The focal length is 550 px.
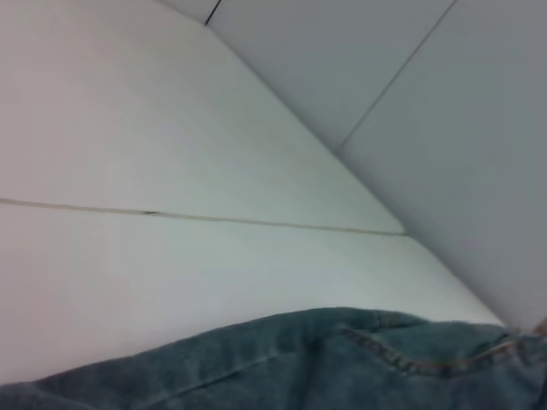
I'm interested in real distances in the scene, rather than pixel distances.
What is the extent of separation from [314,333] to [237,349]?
68 millimetres

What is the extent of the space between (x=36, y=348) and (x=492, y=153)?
63.3cm

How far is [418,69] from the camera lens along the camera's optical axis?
79.2 cm

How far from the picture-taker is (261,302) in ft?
1.309

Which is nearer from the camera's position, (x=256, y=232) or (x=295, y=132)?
(x=256, y=232)

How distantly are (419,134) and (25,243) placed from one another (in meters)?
0.608

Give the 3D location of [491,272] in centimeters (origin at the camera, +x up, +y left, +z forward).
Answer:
(-8.9, -28.6, 73.0)

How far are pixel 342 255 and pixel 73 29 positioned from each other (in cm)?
38.2

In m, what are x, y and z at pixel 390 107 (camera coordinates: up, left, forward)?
(0.144, -0.172, 0.818)

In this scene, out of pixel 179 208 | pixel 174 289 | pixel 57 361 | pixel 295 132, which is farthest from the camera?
pixel 295 132

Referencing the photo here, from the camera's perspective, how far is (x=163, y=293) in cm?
34.0

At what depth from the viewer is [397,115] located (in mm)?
812

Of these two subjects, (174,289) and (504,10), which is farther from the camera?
(504,10)

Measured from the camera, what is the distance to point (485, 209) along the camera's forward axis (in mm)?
735

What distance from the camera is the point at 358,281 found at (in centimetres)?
53.3

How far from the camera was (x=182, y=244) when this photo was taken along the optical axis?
39.7 cm

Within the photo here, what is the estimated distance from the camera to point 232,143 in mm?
631

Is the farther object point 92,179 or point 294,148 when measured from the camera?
point 294,148

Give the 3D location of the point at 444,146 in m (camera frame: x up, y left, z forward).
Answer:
(0.081, -0.237, 0.768)

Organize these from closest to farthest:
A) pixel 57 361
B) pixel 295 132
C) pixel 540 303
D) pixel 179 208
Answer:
pixel 57 361 < pixel 179 208 < pixel 540 303 < pixel 295 132

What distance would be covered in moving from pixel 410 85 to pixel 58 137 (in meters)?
0.541

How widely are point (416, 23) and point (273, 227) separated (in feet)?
1.461

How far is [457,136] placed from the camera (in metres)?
0.758
